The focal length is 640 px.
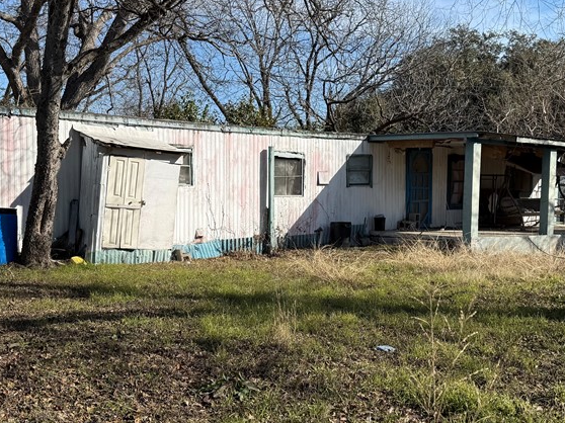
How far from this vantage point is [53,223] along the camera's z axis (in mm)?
10455

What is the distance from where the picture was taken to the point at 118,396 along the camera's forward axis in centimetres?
446

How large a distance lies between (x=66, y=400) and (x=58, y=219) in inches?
301

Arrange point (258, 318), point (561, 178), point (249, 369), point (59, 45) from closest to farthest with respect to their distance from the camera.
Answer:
point (249, 369) < point (258, 318) < point (59, 45) < point (561, 178)

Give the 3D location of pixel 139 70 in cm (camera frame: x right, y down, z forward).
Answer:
(-616, -605, 2756)

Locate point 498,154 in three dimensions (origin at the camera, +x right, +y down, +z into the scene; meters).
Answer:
(5.78, -1.52, 17.28)

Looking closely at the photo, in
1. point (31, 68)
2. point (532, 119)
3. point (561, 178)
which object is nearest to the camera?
point (31, 68)

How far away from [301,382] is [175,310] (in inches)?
108

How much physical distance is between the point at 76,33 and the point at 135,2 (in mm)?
5283

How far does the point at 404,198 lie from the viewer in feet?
55.0

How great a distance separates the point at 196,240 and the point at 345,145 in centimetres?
471

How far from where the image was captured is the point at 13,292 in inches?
313

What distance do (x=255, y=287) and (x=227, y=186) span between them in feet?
16.3

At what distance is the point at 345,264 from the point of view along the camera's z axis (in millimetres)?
10350

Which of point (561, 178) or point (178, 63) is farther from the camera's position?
point (561, 178)

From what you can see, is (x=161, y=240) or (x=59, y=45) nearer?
(x=59, y=45)

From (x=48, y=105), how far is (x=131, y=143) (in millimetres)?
1567

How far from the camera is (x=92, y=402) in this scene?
14.2 ft

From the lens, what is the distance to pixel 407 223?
16411 mm

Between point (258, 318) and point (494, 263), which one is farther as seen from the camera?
point (494, 263)

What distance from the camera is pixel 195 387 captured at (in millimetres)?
4656

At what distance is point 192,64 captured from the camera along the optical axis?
12219mm

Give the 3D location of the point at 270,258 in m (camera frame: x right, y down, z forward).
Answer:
(-0.24, 0.95, 12.88)
